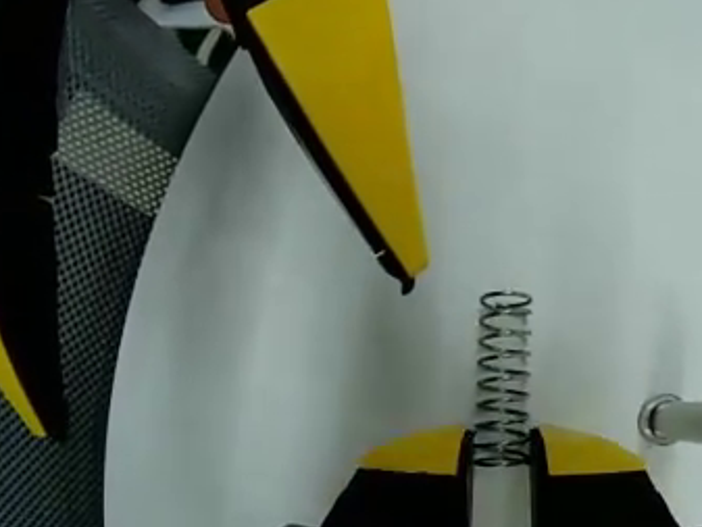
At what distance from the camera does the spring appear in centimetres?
12.4 centimetres
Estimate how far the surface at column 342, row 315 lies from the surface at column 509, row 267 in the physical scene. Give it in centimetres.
5.6 centimetres
